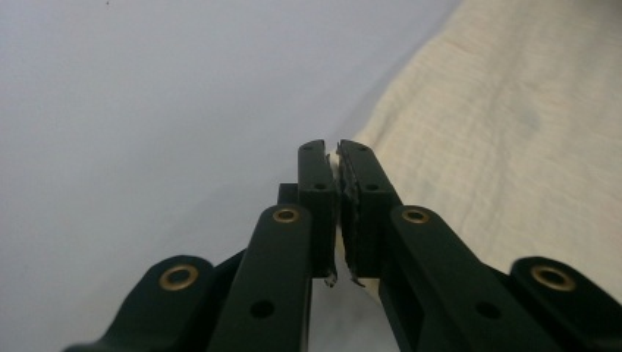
The estimated depth of the cloth located at column 514, row 138 from the camera is 6.6 in.
The camera sees the spot at pixel column 244, row 16 at a depth of 7.6 in.
The segment joining the spot at pixel column 327, row 27 and the cloth located at column 514, row 138 has a length of 4.9 in.
